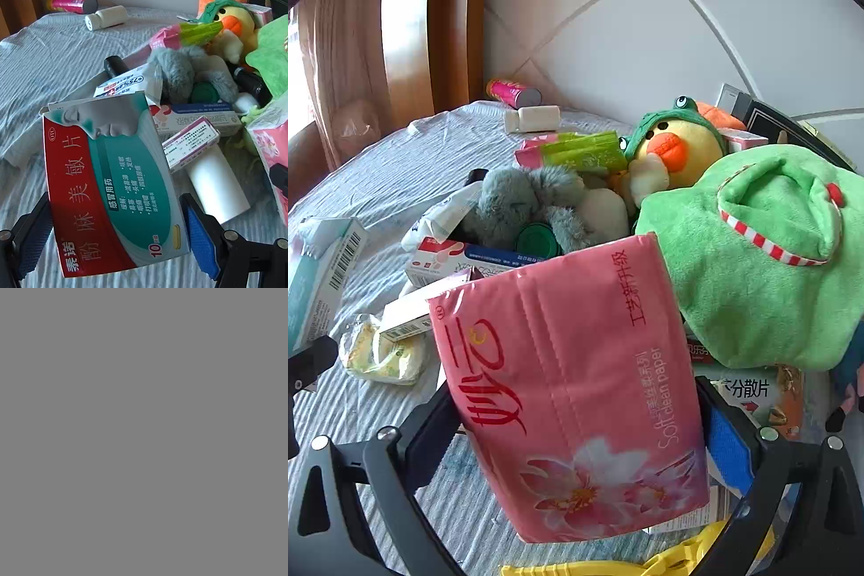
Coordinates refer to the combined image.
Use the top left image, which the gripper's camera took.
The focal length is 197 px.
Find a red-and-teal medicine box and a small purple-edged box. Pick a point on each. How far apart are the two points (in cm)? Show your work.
Red-and-teal medicine box: pixel (113, 180), depth: about 11.0 cm
Small purple-edged box: pixel (192, 145), depth: about 18.8 cm
Gap in the image plane: about 8.0 cm
Depth gap = 18.8 - 11.0 = 7.8 cm
Distance = sqrt(gap in the image plane^2 + depth gap^2) = sqrt(8.0^2 + 7.8^2) = 11.2 cm
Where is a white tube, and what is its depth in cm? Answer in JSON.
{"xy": [214, 186], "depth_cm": 18.4}
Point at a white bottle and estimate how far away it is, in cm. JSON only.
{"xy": [106, 18], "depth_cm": 44.5}
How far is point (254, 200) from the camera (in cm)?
20.3
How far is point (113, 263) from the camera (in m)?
0.090
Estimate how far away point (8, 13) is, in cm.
58.7
